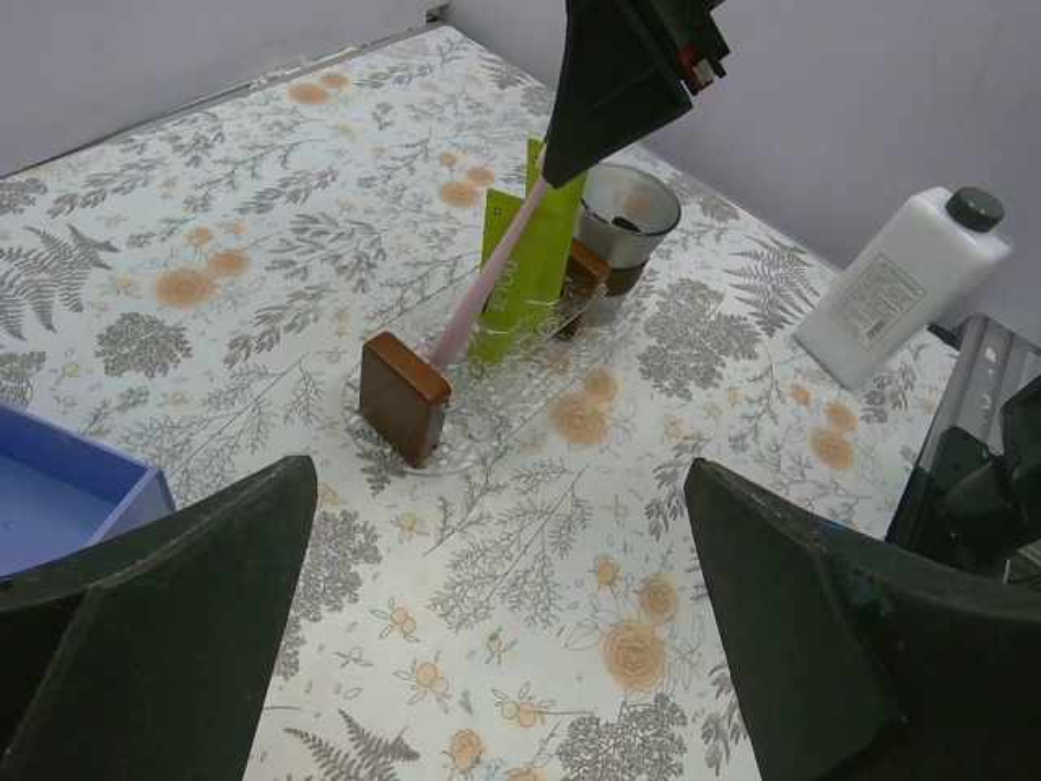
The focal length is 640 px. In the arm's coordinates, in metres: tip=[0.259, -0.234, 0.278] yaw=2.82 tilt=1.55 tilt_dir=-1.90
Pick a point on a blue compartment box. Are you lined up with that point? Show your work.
Blue compartment box: pixel (74, 492)
Going straight down, the gripper lands at: (402, 716)
Offset right in the image ≈ -0.205 m
Offset up in the image ≈ 0.108 m
Image right, in the arm's axes = (cos(yaw), sin(yaw)) = (cos(2.82), sin(2.82)) = (-0.949, 0.316)
Image up, in the arm's axes = (-sin(yaw), cos(yaw)) = (-0.316, -0.949)
Move = offset right × image right + offset up × image up = -0.205 × (-0.949, 0.316) + 0.108 × (-0.316, -0.949) = (0.160, -0.167) m
Target = tip + move = (0.259, -0.234) + (0.160, -0.167) = (0.419, -0.401) m
Length of the move = √(0.160² + (-0.167)²) = 0.231 m
Lined up (within 0.02 m)? 0.231 ≥ 0.02, so no
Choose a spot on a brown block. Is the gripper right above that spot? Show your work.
Brown block: pixel (402, 397)
Going straight down, the gripper lands at: (402, 716)
Offset right in the image ≈ -0.023 m
Offset up in the image ≈ 0.162 m
Image right, in the arm's axes = (cos(yaw), sin(yaw)) = (cos(2.82), sin(2.82)) = (-0.949, 0.316)
Image up, in the arm's axes = (-sin(yaw), cos(yaw)) = (-0.316, -0.949)
Move = offset right × image right + offset up × image up = -0.023 × (-0.949, 0.316) + 0.162 × (-0.316, -0.949) = (-0.029, -0.161) m
Target = tip + move = (0.259, -0.234) + (-0.029, -0.161) = (0.230, -0.395) m
Length of the move = √((-0.029)² + (-0.161)²) = 0.164 m
Lined up (within 0.02 m)? 0.164 ≥ 0.02, so no
